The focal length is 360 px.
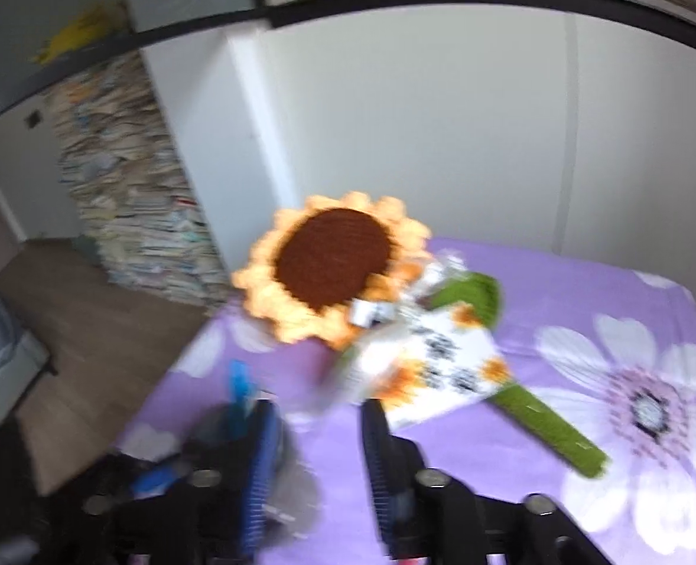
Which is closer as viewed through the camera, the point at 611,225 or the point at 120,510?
the point at 120,510

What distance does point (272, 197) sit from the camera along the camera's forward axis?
0.708 metres

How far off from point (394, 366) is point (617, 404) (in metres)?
0.209

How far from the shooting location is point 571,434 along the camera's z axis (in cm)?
21.8

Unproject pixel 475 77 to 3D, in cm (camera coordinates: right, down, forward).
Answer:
(20.1, -32.0, 47.8)

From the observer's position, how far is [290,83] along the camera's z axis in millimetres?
592

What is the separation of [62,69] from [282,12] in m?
0.403

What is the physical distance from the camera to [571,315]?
1.083ft

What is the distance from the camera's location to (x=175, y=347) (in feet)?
3.675

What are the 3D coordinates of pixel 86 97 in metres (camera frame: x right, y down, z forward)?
(-0.803, -0.616, 0.825)

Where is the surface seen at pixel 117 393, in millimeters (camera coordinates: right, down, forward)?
(-759, 355, 987)

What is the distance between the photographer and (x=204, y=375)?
1.133ft

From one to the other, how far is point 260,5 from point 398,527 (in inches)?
28.30

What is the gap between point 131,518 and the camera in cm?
5.4

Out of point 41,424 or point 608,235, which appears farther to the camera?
point 41,424

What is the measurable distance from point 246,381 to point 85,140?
1.237m

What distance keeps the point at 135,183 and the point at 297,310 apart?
0.952 m

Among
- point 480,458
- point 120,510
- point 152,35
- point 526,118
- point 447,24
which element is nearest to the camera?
point 120,510

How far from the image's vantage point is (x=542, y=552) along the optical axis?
0.047 meters

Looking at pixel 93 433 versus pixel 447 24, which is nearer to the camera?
pixel 447 24

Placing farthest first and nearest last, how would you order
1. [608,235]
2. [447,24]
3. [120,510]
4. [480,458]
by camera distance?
[608,235], [447,24], [480,458], [120,510]

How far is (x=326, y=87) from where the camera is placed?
578mm

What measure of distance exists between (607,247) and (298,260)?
570 millimetres
